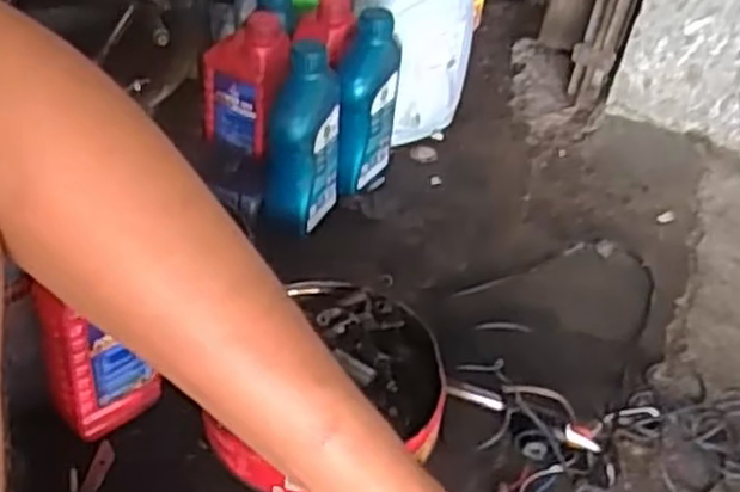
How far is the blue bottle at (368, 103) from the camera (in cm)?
116.9
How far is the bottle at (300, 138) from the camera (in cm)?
109.5
